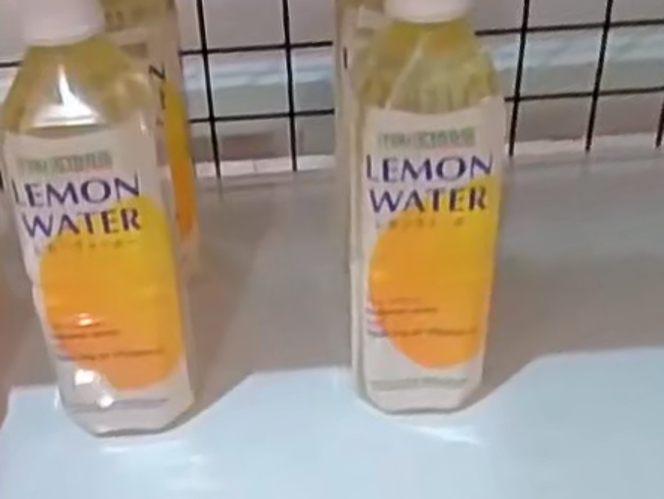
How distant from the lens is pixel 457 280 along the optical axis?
1.309 ft

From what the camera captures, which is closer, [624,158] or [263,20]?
[263,20]

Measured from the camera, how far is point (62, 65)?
34.3 cm

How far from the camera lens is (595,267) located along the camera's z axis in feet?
2.286

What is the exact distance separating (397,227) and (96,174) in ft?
0.388

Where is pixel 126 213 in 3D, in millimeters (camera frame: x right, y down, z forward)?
(-79, -14, 363)

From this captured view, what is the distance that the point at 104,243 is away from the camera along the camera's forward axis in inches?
14.52

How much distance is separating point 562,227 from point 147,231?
1.294ft

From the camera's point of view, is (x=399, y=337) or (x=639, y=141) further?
(x=639, y=141)

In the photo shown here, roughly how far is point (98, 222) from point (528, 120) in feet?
1.222

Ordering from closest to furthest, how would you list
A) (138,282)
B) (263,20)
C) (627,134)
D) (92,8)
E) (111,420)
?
(92,8) < (138,282) < (111,420) < (263,20) < (627,134)

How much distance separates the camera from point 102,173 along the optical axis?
1.150ft

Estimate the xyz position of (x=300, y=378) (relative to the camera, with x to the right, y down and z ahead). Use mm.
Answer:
(-15, 61, 451)

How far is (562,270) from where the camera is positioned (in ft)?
2.299

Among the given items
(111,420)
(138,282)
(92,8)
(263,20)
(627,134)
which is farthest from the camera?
(627,134)

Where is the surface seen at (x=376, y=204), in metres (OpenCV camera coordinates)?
(0.017, -0.018, 0.371)

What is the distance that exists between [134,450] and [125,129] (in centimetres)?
15.2

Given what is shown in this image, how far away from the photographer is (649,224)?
68.2 centimetres

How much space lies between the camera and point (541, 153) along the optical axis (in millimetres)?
662

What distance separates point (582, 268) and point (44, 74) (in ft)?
1.518

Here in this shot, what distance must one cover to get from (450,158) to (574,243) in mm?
356

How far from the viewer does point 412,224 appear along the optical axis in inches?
14.87

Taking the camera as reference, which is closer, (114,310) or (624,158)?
(114,310)
